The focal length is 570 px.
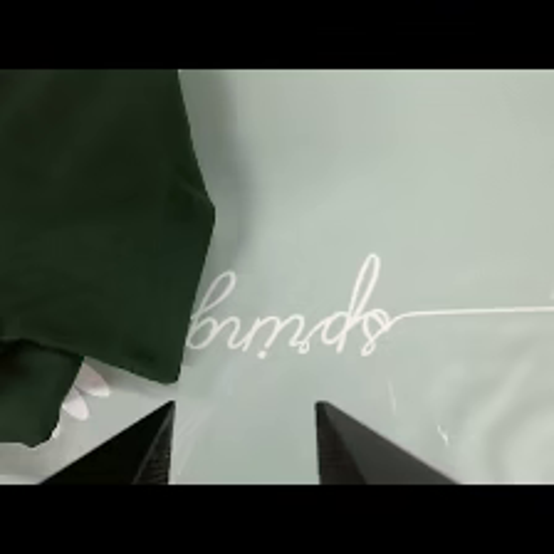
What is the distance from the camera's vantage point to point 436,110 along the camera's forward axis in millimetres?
235

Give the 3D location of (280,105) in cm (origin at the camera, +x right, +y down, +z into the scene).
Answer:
(1.8, -9.0, 25.1)

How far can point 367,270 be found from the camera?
255 millimetres

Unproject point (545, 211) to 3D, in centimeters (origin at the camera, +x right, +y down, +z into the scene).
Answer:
(12.4, -4.0, 23.2)

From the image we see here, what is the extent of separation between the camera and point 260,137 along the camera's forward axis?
0.256m

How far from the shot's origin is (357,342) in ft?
0.860

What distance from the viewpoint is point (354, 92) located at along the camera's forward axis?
0.794 feet

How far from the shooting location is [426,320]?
252mm

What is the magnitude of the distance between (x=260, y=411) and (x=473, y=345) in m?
0.104

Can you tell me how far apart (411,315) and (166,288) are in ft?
0.361

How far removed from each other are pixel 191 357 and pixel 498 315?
0.469 ft

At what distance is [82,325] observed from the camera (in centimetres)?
25.5

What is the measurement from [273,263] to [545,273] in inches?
4.53

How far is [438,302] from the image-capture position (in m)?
0.250

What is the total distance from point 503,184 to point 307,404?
5.10 inches

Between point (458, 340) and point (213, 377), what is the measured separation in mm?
116

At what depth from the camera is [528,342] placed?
0.798 feet

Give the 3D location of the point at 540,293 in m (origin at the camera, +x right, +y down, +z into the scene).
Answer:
(0.126, -0.006, 0.238)
